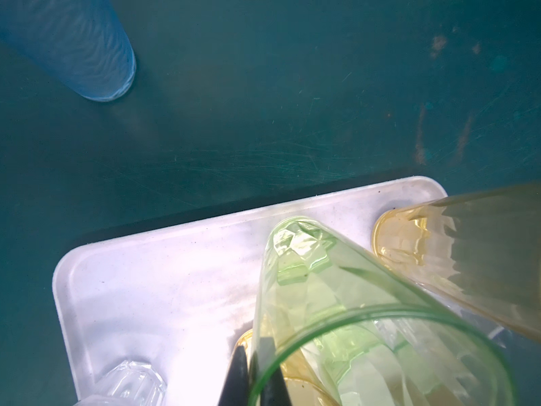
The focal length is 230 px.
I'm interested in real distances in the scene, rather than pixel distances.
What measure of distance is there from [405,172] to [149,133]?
0.258 metres

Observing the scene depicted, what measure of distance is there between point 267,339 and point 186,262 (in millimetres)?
143

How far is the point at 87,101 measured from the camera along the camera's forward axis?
0.666 ft

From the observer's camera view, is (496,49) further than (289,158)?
Yes

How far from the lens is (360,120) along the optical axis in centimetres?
24.5

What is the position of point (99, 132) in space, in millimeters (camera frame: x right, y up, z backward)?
(-160, 61, -204)

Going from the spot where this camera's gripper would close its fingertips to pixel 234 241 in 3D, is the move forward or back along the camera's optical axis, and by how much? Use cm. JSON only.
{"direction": "forward", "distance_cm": 12.7}

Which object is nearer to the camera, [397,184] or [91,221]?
[91,221]

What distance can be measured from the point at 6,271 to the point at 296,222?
27.4cm

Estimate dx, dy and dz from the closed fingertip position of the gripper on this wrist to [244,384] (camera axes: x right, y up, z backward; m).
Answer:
(0.001, 0.005, 0.022)

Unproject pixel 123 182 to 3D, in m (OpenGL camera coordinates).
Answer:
(-0.139, 0.017, -0.205)

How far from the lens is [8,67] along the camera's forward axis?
0.194 meters

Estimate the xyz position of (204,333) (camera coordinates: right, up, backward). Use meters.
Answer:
(-0.065, -0.119, -0.207)

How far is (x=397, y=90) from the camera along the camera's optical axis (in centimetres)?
25.2

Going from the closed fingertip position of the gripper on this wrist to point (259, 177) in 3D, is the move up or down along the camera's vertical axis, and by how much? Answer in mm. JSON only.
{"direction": "up", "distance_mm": 80}

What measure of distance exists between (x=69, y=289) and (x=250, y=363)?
0.209 metres

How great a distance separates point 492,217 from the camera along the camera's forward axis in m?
0.141

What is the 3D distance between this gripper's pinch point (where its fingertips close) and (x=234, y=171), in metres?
0.161

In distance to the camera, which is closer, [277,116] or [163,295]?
[163,295]

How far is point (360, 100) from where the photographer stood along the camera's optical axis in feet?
0.805

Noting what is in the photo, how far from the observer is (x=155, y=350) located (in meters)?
0.199

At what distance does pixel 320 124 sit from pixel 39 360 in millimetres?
343

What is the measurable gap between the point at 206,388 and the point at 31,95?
0.304 m

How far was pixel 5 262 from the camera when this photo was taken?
0.184 metres

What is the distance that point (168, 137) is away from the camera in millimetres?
213
